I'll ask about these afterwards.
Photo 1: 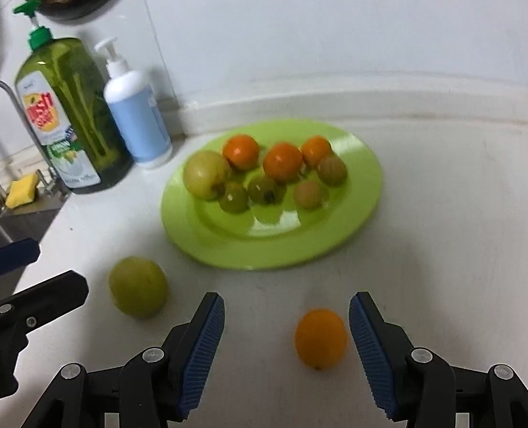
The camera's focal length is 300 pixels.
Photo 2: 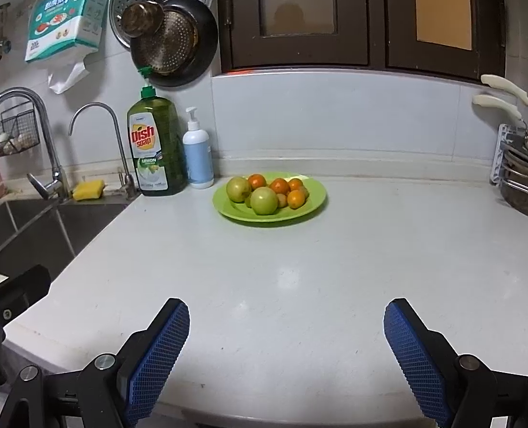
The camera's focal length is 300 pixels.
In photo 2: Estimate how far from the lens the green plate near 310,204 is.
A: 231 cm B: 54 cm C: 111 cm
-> B
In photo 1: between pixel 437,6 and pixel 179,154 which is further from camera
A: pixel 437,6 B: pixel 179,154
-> B
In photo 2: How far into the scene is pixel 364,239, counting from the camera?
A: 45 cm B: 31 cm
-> A
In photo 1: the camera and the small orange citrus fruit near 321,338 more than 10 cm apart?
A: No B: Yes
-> B
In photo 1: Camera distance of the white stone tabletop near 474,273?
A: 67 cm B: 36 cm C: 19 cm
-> C
